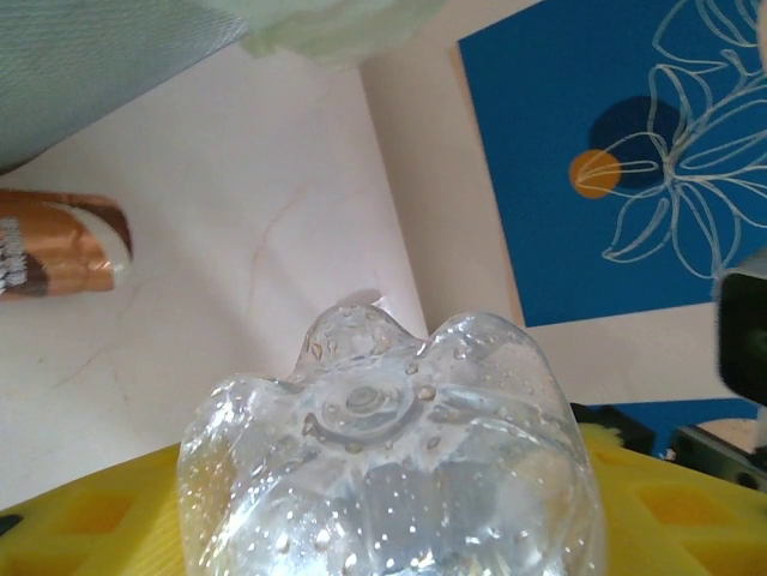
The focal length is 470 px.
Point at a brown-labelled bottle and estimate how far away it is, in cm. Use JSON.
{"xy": [54, 257], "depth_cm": 23.9}
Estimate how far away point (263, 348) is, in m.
0.423
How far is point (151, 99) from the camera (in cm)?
37.2
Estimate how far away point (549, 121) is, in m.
0.614
